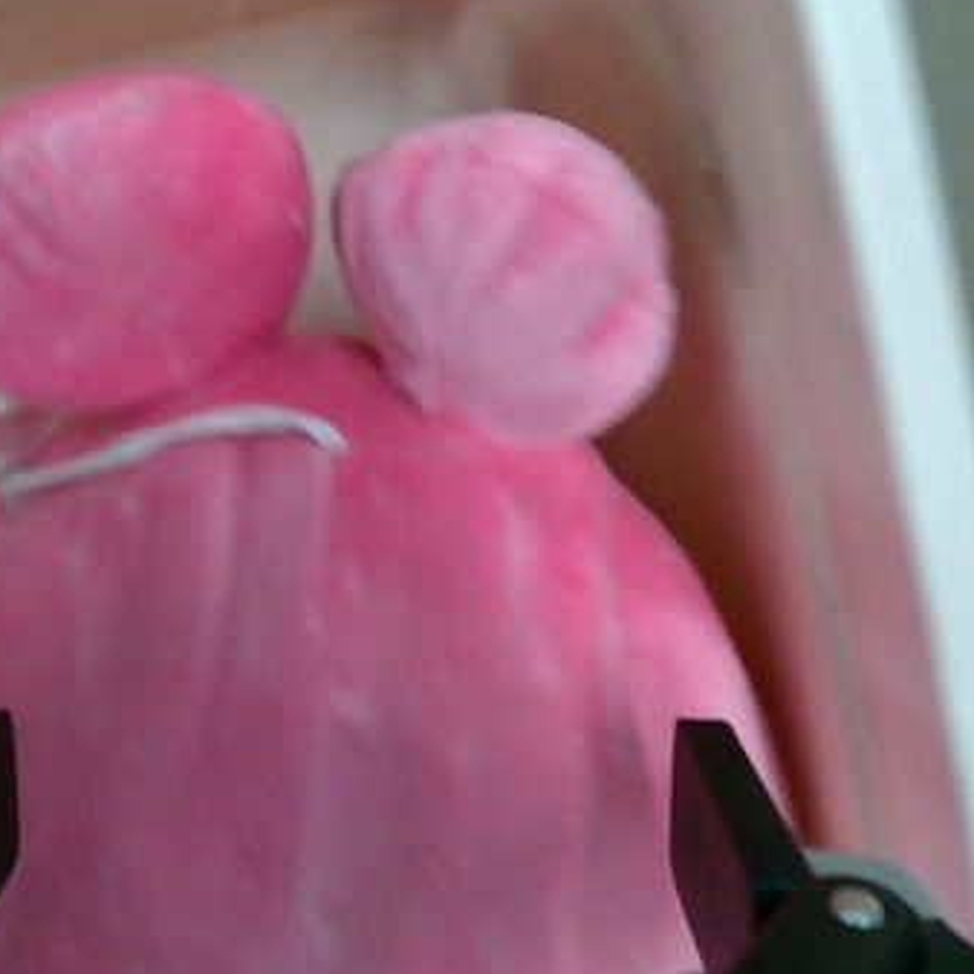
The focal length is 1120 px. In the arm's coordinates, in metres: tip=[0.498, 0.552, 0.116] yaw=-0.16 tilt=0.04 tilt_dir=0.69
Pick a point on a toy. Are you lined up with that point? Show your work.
Toy: at (328, 625)
Spot straight below the gripper: (355, 746)
Offset right in the picture: about -0.004 m
Offset up in the picture: about 0.016 m
Picture right, in the arm's axes = (cos(yaw), sin(yaw)) = (cos(-0.16), sin(-0.16)) = (0.987, -0.159)
Picture up, in the arm's axes = (-sin(yaw), cos(yaw)) = (0.159, 0.987)
Move = offset right * picture right + offset up * picture up = -0.004 * (0.987, -0.159) + 0.016 * (0.159, 0.987) = (-0.001, 0.016) m
Target = tip + move = (0.498, 0.552) + (-0.001, 0.016) = (0.497, 0.568) m
Distance to move = sqrt((-0.001)^2 + 0.016^2) = 0.016 m
Lined up (within 0.02 m)? 0.016 < 0.02, so yes
